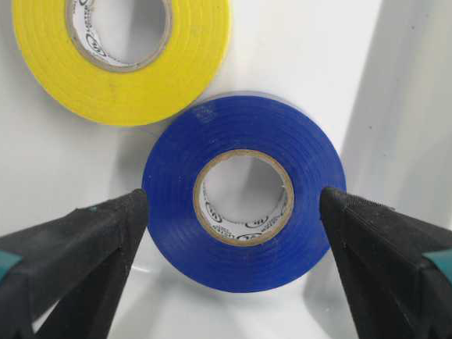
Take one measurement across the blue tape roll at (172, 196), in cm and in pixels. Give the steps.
Actual size ≈ 7.3 cm
Edge pixels: (213, 288), (268, 97)
Size in pixels = √((268 − 213)² + (288 − 97)²) = 199 px
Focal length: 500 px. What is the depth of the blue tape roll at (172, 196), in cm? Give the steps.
Distance = focal length × actual size ÷ size in pixels = 500 × 7.3 ÷ 199 = 18.3 cm
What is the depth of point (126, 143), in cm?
19.5
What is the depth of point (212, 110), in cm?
17.1
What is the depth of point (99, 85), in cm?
17.0
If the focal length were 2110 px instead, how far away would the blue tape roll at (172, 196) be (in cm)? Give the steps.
Distance = focal length × actual size ÷ size in pixels = 2110 × 7.3 ÷ 199 = 77.4 cm
